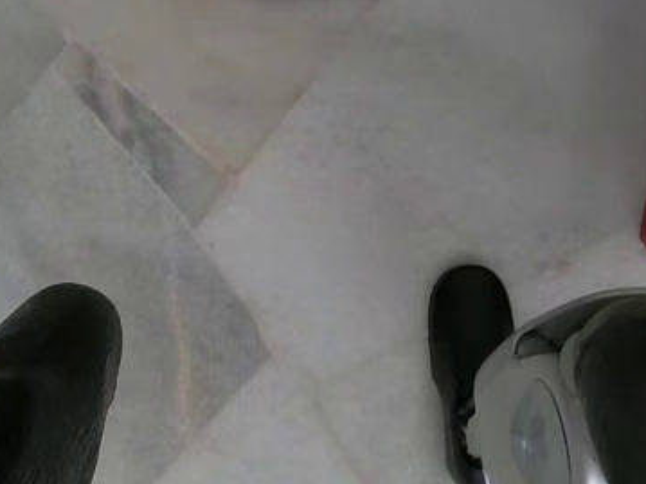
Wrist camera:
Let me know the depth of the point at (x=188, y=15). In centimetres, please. 64.7 centimeters.
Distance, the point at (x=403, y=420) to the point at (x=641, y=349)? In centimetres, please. 55.6 centimeters.
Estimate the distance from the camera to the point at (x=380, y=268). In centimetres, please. 62.9 centimeters.
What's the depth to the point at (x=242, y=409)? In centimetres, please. 63.7 centimeters.
